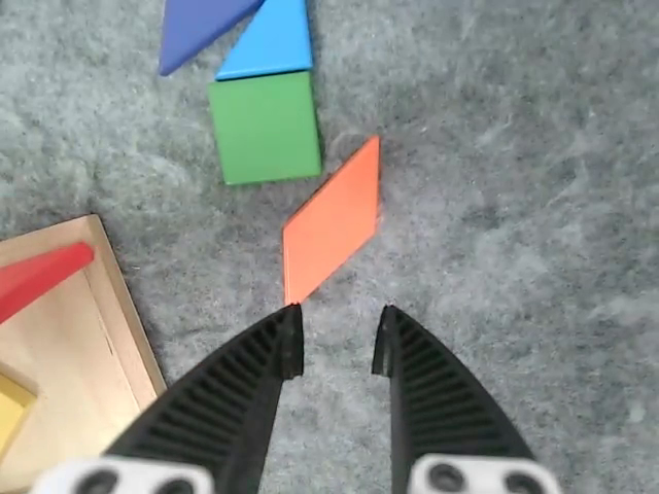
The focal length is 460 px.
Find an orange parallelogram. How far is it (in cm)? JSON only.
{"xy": [333, 219], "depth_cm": 17.2}
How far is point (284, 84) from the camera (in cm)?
16.1
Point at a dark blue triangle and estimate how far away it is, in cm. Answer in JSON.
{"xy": [197, 26], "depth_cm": 15.9}
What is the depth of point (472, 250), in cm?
18.1
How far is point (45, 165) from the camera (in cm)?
18.1
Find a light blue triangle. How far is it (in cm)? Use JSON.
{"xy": [272, 42], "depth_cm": 15.9}
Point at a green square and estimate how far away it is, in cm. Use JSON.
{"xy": [266, 128], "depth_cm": 16.5}
